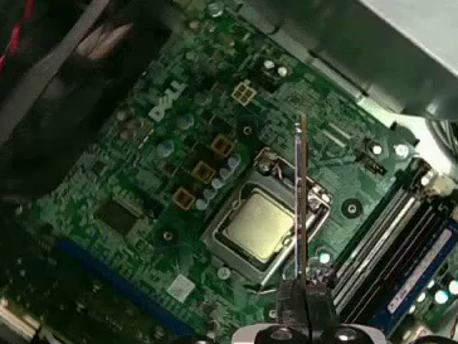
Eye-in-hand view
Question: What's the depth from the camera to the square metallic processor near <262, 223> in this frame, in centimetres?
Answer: 28.1cm

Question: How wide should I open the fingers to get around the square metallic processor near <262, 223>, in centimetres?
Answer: 2.9cm

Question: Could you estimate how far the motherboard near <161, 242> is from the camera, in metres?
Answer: 0.284m

